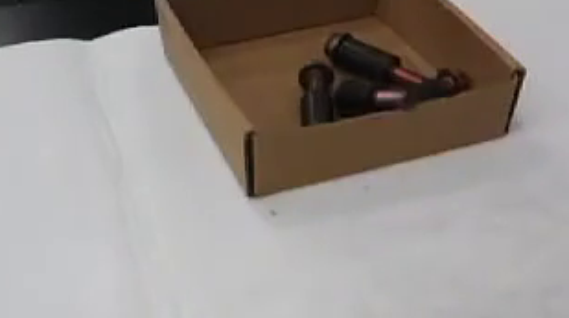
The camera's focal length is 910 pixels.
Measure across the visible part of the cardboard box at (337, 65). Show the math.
Real size: about 16.3 cm
Edges: (191, 99), (485, 31)
Apparent size = sqrt((485 - 191)^2 + (99 - 31)^2) = 302 px
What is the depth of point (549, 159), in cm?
46.9
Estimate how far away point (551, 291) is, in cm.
39.4
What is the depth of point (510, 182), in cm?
45.3
